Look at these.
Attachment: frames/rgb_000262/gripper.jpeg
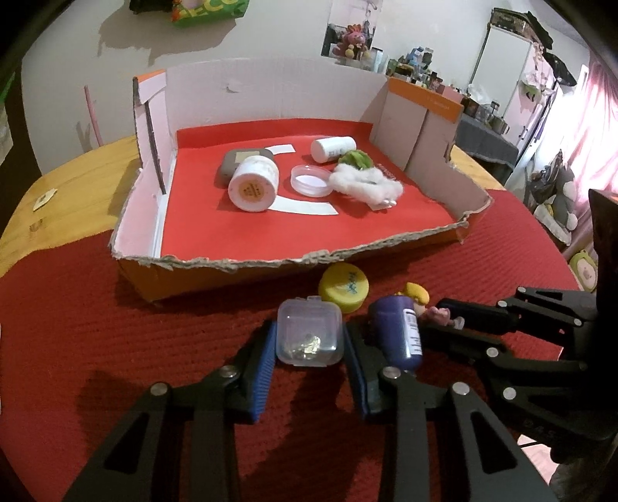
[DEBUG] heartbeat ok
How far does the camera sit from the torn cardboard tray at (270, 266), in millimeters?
100

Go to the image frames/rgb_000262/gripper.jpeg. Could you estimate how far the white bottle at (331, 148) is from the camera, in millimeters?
225

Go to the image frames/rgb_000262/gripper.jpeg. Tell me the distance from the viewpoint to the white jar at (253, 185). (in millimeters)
156

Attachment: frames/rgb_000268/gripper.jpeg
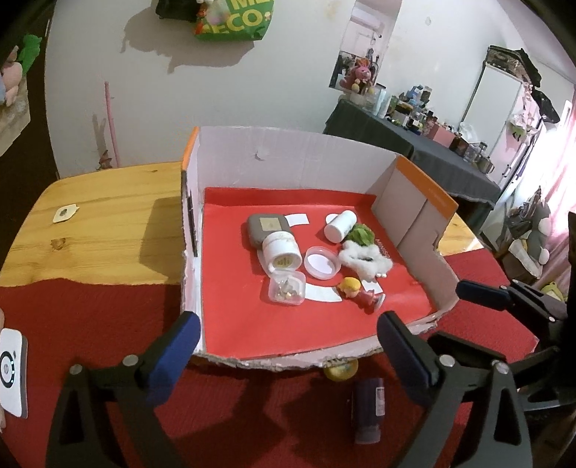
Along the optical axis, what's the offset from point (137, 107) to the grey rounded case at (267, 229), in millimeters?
-642

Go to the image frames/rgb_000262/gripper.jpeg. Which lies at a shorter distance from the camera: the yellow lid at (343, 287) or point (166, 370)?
point (166, 370)

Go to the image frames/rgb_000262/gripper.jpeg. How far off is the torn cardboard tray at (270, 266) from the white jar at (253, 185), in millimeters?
83

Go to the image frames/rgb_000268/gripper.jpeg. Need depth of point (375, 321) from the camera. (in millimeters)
205

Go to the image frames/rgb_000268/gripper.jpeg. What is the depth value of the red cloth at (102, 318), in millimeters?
149

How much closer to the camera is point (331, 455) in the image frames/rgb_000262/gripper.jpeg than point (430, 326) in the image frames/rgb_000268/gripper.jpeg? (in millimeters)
69

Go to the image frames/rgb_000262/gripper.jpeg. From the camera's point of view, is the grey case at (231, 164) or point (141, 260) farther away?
grey case at (231, 164)

